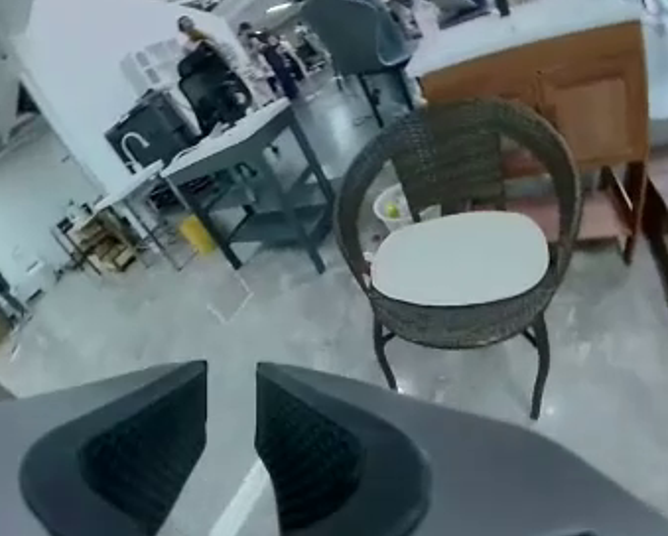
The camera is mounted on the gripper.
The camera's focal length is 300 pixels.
* **depth at point 469,101:** 673 millimeters.
* **viewer distance to point 290,324:** 1364 millimeters.
* **viewer distance to point 426,164:** 804 millimeters.
* **point 140,337 camera range:** 1693 millimeters.
* **Euclidean point 467,58–point 140,337:** 2172 millimeters.
* **point 290,324 to point 26,8 dist:** 3290 millimeters.
